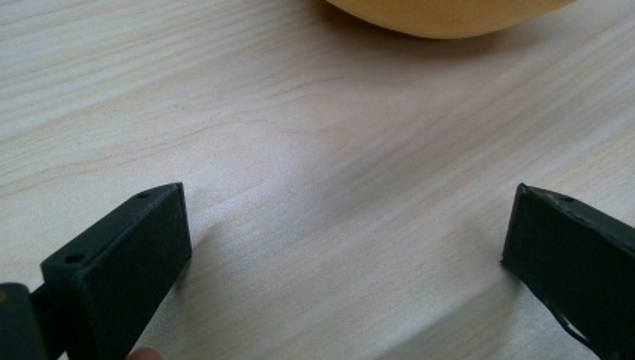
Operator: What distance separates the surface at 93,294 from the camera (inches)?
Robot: 2.2 inches.
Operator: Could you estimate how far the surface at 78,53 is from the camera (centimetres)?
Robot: 13.9 centimetres.
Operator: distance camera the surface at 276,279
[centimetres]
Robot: 10.1 centimetres.
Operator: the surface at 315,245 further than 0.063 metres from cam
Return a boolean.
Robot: True
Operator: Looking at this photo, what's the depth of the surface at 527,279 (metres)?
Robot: 0.082 metres.
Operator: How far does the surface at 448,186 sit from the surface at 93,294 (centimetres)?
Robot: 10.6 centimetres.
